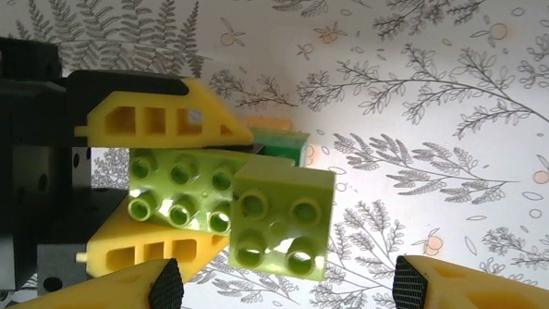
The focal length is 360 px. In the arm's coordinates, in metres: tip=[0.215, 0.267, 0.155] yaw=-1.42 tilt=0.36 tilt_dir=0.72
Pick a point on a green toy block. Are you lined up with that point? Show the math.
Green toy block: pixel (263, 210)
Where the gripper would land: (298, 246)
Error right in the picture ≈ -0.010 m
Error up in the picture ≈ 0.012 m
Picture right, in the arm's axes = (cos(yaw), sin(yaw)) = (cos(-1.42), sin(-1.42)) = (0.150, -0.989)
Picture up, in the arm's axes = (-sin(yaw), cos(yaw)) = (0.989, 0.150)
Move = error right × picture right + error up × picture up = -0.010 × (0.150, -0.989) + 0.012 × (0.989, 0.150) = (0.010, 0.012) m
Goal = tip + move = (0.215, 0.267) + (0.010, 0.012) = (0.225, 0.279) m
Length of the move = √(0.010² + 0.012²) = 0.016 m
Lined up (within 0.02 m)? 0.016 < 0.02, so yes
